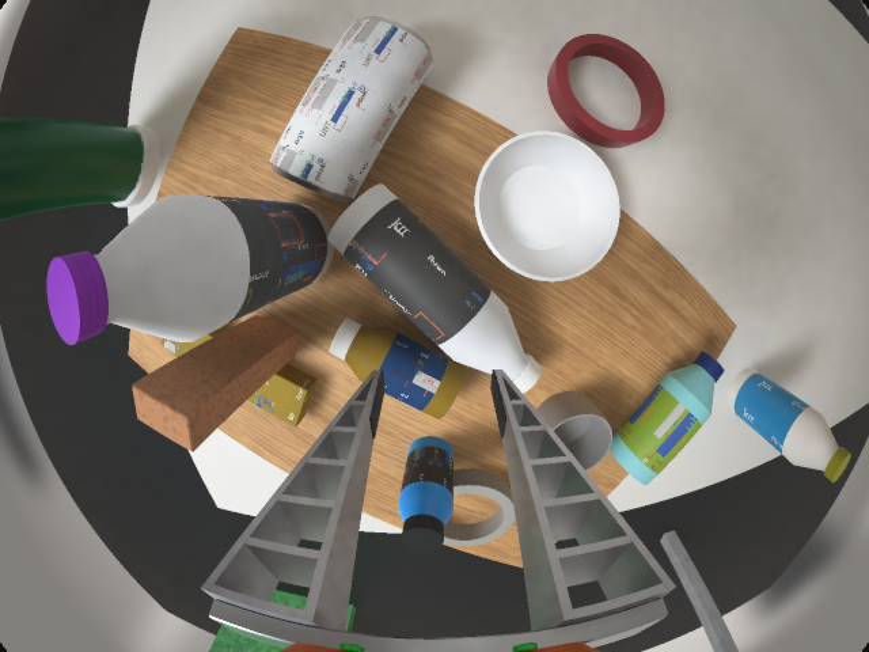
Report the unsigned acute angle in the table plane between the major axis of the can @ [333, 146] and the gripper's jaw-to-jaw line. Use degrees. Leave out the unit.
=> 60
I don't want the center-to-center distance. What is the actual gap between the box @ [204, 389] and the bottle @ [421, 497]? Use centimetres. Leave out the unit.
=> 13
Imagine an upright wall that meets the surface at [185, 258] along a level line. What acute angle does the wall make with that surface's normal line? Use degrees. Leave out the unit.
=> 62
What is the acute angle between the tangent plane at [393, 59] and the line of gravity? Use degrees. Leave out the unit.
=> 56
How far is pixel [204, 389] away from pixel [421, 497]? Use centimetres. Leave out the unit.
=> 16
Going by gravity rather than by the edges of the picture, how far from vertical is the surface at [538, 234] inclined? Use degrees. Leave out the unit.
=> 90
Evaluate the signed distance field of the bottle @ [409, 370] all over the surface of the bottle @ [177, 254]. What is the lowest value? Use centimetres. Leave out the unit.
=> 4
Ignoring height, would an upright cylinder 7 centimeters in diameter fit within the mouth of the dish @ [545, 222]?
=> yes
